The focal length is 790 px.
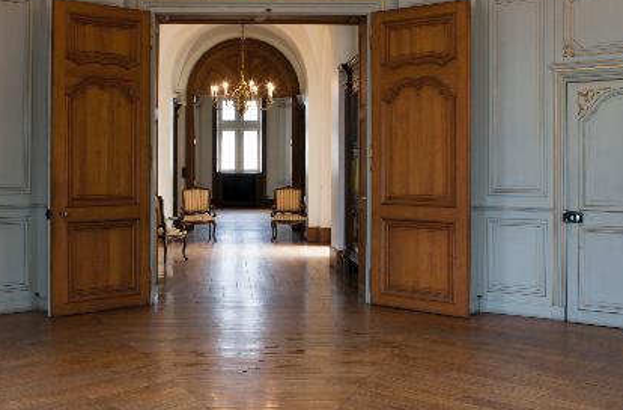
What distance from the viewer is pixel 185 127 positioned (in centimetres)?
2027

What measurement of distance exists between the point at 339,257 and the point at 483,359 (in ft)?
18.8

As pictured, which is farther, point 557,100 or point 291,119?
point 291,119

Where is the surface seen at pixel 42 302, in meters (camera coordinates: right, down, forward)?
(-2.72, 0.99, 7.87)

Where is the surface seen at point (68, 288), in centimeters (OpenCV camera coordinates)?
(-234, 81, 750)

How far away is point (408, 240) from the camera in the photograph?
8174 millimetres

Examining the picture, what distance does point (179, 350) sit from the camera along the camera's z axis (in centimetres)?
624

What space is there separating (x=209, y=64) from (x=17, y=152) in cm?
1344

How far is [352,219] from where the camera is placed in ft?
36.1

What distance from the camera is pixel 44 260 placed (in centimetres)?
787

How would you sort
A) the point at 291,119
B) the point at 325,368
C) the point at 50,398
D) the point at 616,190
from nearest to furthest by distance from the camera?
the point at 50,398, the point at 325,368, the point at 616,190, the point at 291,119

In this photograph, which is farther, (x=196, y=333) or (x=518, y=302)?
(x=518, y=302)

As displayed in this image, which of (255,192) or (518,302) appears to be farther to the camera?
(255,192)

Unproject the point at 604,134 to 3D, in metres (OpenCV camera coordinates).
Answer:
(2.71, -0.66, 7.66)

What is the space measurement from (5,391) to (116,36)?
393 cm

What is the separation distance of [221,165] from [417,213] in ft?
58.3

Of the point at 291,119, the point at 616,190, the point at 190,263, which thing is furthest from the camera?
the point at 291,119

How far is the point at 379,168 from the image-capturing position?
8.31m

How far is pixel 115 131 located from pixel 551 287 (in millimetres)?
4547

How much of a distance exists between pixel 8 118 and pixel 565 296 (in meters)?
5.69

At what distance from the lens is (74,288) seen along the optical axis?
297 inches

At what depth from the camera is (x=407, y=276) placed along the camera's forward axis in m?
8.19

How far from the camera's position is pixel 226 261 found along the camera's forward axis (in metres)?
11.9
